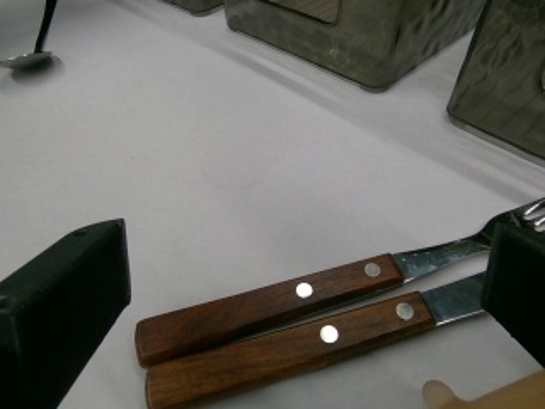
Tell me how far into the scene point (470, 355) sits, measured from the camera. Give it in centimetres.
Approximately 12.3 cm.
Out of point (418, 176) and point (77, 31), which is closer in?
Point (418, 176).
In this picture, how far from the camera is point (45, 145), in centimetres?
Approximately 21.2 cm.
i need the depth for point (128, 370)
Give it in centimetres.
Approximately 12.7 cm.
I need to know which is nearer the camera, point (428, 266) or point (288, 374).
Point (288, 374).
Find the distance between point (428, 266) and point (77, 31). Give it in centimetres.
Approximately 33.0 cm.
